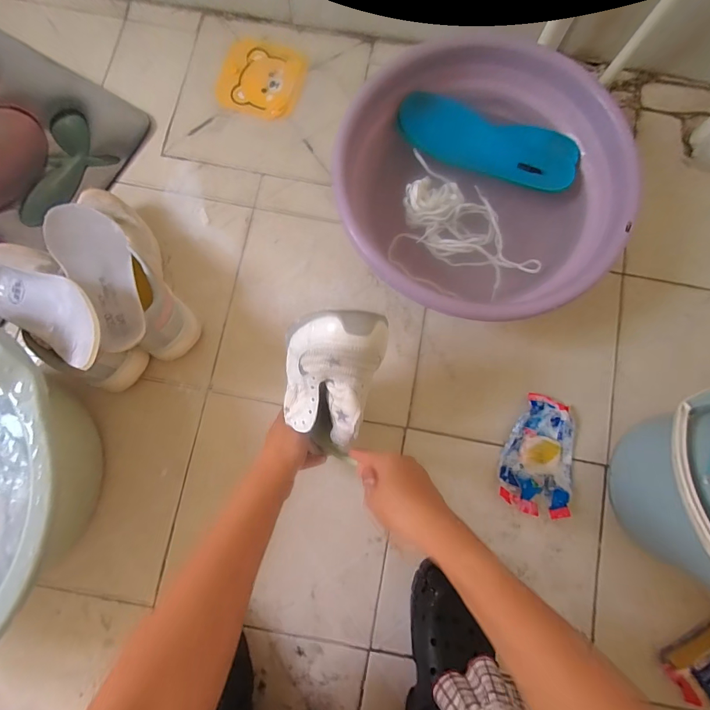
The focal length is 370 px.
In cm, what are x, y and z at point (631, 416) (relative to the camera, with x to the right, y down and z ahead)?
(41.1, 9.2, 55.4)

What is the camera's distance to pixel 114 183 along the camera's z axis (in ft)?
1.958

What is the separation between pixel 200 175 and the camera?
1.974 ft

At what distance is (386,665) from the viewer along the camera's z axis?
0.503 metres

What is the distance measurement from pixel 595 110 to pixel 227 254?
0.551m

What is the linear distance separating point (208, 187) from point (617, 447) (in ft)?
2.438

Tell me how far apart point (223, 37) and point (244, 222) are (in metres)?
0.342

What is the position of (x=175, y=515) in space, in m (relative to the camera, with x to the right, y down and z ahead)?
(-0.256, 0.229, 0.531)

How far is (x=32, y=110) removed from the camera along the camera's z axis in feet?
1.999

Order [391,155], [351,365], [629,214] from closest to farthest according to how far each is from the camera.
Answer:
[351,365] → [629,214] → [391,155]

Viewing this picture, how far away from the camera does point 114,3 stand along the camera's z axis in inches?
25.92

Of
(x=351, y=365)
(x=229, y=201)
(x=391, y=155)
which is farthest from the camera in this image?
(x=229, y=201)

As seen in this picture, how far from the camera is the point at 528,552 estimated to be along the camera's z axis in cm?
52.7

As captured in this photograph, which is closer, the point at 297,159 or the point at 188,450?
the point at 188,450

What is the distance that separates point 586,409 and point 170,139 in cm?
79.5

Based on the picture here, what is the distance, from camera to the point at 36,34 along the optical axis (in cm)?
62.8

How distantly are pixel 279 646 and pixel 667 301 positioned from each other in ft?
2.490

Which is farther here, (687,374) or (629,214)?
(687,374)

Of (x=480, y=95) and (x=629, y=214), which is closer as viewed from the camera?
(x=629, y=214)

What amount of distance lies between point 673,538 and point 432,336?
42.7cm

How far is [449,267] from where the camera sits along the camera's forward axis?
0.511 meters

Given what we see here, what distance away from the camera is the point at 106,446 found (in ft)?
1.732

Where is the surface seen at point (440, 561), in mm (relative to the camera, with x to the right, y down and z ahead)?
(71, 170, 307)
